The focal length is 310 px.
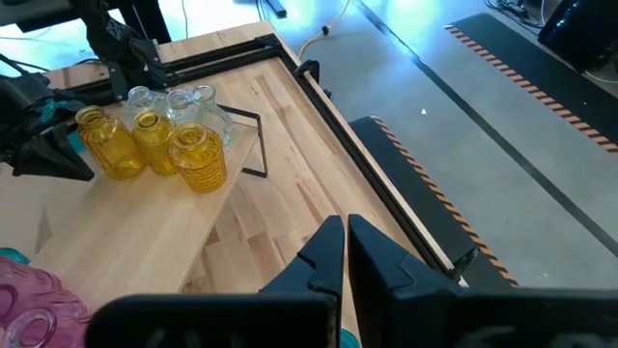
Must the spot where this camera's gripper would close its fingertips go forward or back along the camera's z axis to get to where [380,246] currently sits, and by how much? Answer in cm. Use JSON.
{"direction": "back", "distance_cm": 3.0}

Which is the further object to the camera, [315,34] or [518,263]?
[315,34]

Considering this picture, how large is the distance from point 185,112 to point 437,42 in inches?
96.78

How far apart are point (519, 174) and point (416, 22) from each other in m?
1.521

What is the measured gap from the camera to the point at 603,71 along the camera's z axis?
228.6 centimetres

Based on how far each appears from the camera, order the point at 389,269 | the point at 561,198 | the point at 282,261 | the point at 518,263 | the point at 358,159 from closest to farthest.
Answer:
the point at 389,269 → the point at 282,261 → the point at 358,159 → the point at 518,263 → the point at 561,198

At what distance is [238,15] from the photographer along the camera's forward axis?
2.456 meters

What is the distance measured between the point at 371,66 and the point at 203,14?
1375mm

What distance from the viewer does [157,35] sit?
1074 millimetres

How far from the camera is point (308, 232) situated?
0.599 metres

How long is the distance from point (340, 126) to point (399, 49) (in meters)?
1.909

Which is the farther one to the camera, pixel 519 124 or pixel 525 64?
pixel 525 64

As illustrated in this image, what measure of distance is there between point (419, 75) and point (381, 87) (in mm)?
309

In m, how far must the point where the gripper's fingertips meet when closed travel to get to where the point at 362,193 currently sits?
0.547

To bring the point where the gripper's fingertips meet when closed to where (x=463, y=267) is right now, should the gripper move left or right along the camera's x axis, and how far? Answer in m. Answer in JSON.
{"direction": "right", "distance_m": 0.242}

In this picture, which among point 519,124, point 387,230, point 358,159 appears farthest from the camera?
point 519,124

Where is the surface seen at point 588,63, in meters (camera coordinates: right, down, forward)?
(1.965, -0.800, 2.233)

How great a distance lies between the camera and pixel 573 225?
5.188 ft

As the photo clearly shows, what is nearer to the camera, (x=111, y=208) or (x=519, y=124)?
(x=111, y=208)

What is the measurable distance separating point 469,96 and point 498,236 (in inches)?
39.83

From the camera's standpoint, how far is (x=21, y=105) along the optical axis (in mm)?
375

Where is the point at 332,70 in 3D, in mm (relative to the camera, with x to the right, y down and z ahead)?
(124, -732, 2197)

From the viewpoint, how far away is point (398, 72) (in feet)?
7.263

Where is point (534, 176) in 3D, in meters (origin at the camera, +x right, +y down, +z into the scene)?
(1.232, 0.009, 1.748)

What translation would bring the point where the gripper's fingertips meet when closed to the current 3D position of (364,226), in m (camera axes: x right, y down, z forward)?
(0.004, -0.003, -0.016)

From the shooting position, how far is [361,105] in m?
2.010

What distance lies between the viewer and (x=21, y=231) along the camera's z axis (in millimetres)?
572
